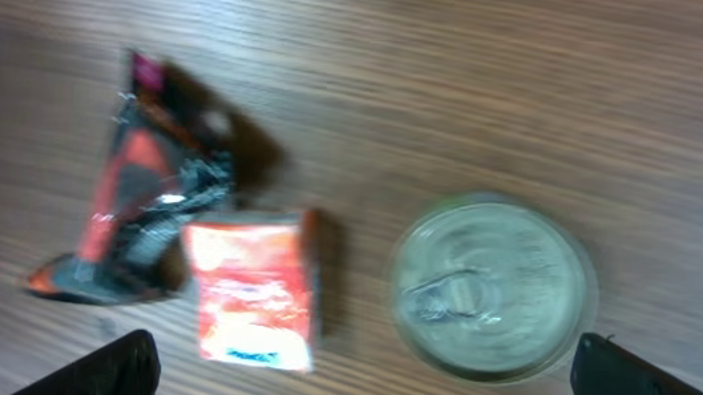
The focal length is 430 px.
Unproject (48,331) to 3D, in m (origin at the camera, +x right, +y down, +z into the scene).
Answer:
(-0.182, 0.081, 0.263)

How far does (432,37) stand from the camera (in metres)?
0.185

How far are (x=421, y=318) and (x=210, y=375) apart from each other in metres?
0.125

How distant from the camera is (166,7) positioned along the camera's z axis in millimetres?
208

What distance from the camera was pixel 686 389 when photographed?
0.066 m

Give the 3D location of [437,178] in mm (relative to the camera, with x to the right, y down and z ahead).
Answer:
(40, -8, 195)

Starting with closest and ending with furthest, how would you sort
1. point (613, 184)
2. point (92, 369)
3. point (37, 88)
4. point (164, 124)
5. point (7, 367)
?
point (92, 369) → point (613, 184) → point (164, 124) → point (37, 88) → point (7, 367)

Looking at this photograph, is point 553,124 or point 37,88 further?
point 37,88

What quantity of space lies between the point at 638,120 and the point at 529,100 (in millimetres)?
44

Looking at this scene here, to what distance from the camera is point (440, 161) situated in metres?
0.194

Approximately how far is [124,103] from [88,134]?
3.4 centimetres

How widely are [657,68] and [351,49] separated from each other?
0.127 meters

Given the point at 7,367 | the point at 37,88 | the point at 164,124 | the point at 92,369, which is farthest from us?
the point at 7,367

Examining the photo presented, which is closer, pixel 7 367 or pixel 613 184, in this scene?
pixel 613 184

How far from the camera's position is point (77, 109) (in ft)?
0.752

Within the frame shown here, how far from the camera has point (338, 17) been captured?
0.192 meters

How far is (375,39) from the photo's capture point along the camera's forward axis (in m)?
0.190

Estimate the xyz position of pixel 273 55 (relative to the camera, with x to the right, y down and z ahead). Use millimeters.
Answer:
(-36, -66, 201)

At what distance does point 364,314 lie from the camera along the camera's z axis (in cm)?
21.6

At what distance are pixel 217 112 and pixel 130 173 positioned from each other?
48mm

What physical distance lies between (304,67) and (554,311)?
16.1 cm

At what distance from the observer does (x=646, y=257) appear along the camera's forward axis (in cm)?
18.2

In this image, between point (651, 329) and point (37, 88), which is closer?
point (651, 329)
